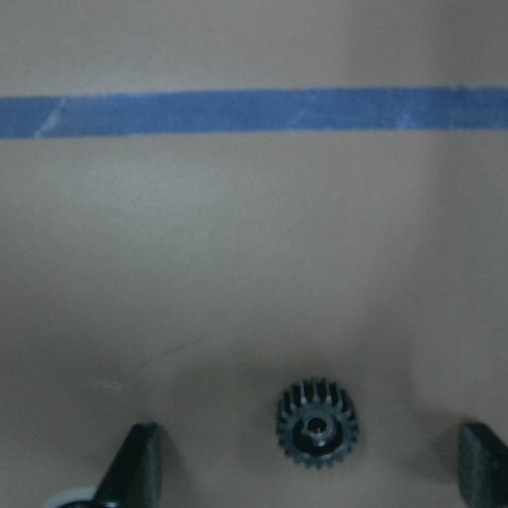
Q: Q: fingertip offset to the small black toothed gear at (318, 425) in gripper frame? A rough figure will do.
A: 0 cm right, 1 cm up, 2 cm back.
